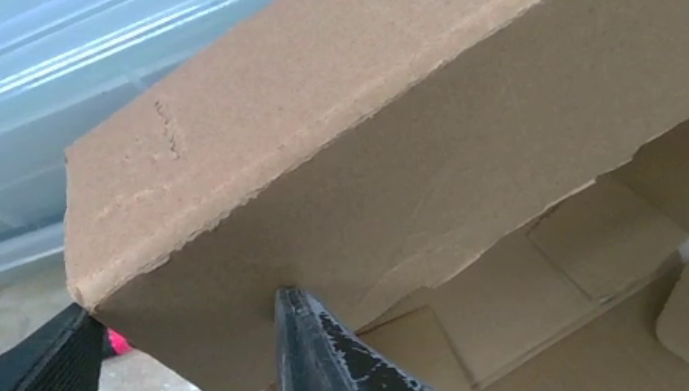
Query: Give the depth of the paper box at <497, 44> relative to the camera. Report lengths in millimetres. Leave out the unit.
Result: 128
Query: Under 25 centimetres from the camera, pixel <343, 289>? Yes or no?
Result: Yes
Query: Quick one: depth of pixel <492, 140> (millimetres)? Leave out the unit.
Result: 146
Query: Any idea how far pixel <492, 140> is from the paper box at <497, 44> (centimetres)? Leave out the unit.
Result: 2.4
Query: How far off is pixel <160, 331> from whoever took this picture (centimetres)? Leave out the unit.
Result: 14.0
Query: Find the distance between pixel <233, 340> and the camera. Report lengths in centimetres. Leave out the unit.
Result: 15.3
